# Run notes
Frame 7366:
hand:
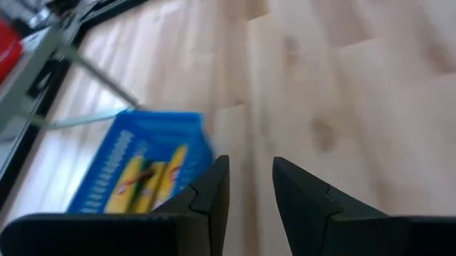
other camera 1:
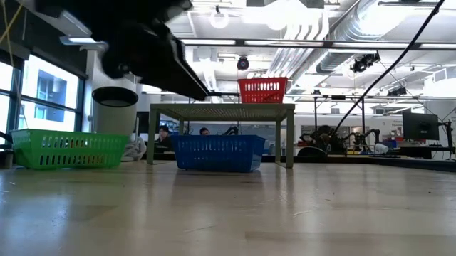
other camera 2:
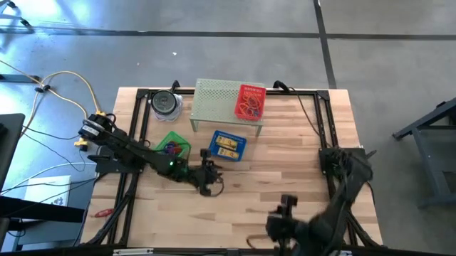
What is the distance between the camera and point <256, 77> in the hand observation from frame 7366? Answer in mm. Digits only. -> 273
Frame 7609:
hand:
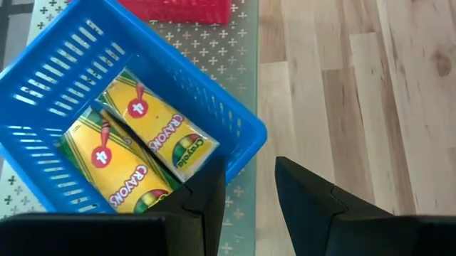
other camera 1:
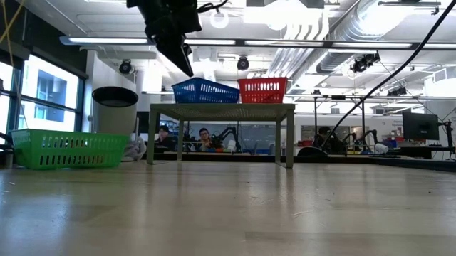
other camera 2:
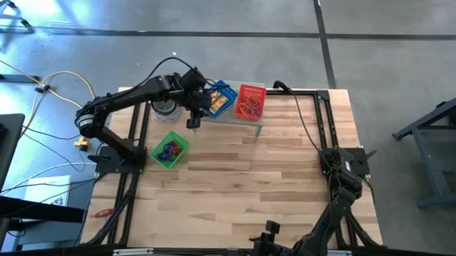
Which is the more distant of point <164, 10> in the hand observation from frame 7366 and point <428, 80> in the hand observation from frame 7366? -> point <164, 10> in the hand observation from frame 7366
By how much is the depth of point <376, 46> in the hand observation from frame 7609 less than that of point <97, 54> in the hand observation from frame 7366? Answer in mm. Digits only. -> 173
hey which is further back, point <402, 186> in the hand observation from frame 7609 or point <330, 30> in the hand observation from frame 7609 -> point <330, 30> in the hand observation from frame 7609
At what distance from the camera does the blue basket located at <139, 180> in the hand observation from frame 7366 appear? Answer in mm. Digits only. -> 227
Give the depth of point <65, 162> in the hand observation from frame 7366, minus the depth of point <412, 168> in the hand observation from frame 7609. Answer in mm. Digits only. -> 67
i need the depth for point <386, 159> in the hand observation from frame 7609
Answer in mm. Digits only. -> 286
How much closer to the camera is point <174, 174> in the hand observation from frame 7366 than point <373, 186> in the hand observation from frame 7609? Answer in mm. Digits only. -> 59
